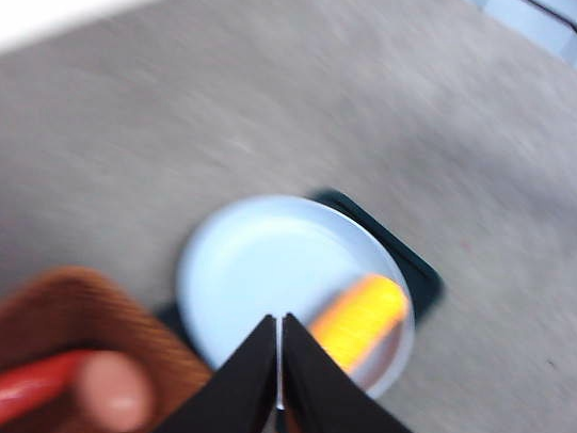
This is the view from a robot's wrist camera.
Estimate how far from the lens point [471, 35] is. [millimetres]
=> 789 millimetres
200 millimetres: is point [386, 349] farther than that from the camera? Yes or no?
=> yes
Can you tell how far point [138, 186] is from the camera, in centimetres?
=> 49.2 centimetres
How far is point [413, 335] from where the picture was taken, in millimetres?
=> 453 millimetres
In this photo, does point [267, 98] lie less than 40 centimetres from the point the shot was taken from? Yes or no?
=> no
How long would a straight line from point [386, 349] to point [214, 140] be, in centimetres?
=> 29.3 centimetres
